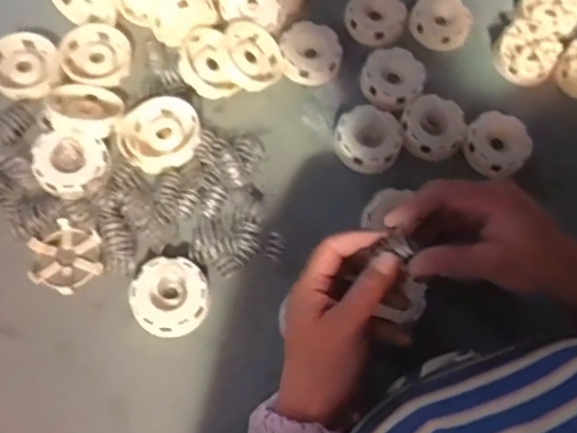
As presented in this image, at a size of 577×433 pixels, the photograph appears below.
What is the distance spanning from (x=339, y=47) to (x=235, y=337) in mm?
320

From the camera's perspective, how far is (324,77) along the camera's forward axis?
1.924ft

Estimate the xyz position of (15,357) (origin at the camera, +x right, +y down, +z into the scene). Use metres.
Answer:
(-0.229, 0.119, 0.490)

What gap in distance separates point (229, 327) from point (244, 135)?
0.196m

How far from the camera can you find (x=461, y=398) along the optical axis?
0.375 m

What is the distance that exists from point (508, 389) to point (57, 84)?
501 mm

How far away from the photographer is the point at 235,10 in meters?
0.597

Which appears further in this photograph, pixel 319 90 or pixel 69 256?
pixel 319 90

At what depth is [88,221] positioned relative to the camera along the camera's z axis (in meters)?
0.523

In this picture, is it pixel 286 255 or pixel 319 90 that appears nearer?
pixel 286 255

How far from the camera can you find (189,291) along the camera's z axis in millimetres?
495

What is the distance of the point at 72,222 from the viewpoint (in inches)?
20.57

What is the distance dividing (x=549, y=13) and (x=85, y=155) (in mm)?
515

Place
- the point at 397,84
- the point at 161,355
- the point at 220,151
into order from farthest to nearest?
the point at 397,84, the point at 220,151, the point at 161,355

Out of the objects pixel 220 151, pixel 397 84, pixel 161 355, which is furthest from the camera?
pixel 397 84

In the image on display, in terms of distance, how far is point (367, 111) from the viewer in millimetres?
562

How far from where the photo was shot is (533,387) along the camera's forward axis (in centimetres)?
35.9

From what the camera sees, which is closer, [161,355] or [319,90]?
[161,355]

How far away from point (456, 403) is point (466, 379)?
2.7 cm

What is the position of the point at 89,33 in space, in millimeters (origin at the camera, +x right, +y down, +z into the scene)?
(-207, -191, 603)

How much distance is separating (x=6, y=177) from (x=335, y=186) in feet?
0.997

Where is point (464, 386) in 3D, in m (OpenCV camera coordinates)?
(0.122, 0.119, 0.386)

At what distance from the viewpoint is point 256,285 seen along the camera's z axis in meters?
0.501
